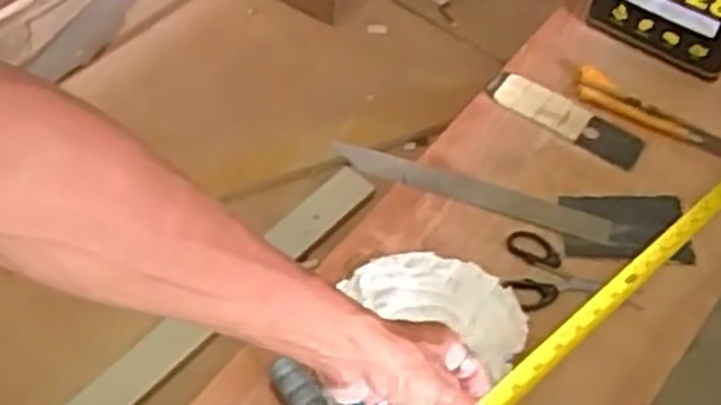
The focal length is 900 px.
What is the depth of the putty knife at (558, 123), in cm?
96.1
